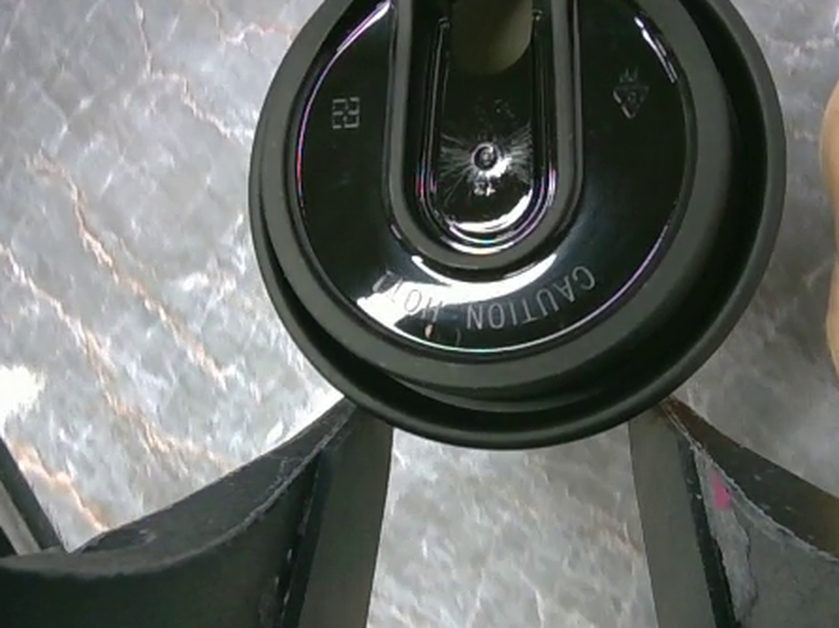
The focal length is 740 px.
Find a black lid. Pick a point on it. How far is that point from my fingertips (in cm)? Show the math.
Where the fingertips would meet: pixel (510, 402), depth ≈ 14.9 cm
Black lid: pixel (499, 202), depth ≈ 10.9 cm
Ahead = object depth − fingertip depth = 10.9 − 14.9 = -4.0 cm
Right of the fingertips ≈ -0.1 cm
Down from the fingertips ≈ -3.5 cm
Straight-line distance = √(ahead² + right² + down²) = √((-4.0)² + (-0.1)² + (-3.5)²) = 5.3 cm
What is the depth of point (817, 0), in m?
0.20
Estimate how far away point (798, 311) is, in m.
0.20
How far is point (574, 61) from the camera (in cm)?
11.1
